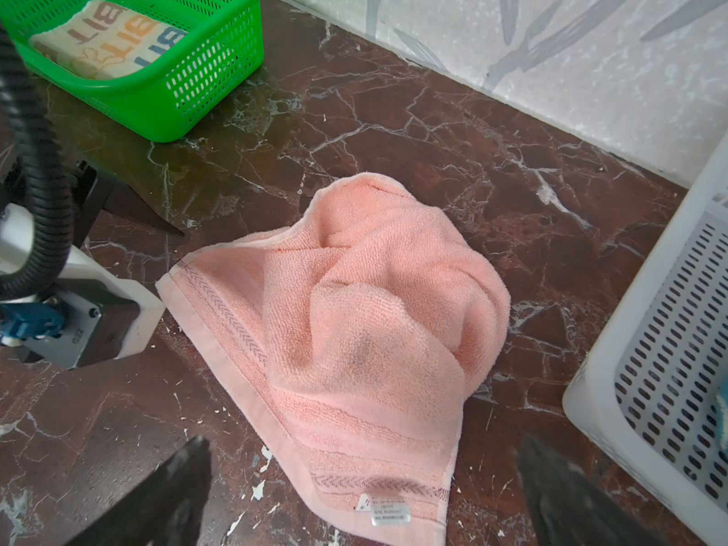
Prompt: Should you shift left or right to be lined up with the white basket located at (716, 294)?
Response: Right, no doubt.

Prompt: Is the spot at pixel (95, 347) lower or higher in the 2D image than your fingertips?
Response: In the 2D image, the spot at pixel (95, 347) appears higher than the fingertips.

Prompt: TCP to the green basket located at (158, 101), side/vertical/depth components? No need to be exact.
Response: 21 cm to the left, 9 cm up and 30 cm forward in the hand's frame.

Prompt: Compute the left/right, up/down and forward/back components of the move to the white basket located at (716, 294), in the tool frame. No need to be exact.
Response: Measured from the fingertips in the gripper frame, the white basket located at (716, 294) lies 34 cm to the right, 6 cm down and 19 cm forward.

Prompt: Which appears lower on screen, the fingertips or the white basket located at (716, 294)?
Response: In the photo, the fingertips appear lower than the white basket located at (716, 294).

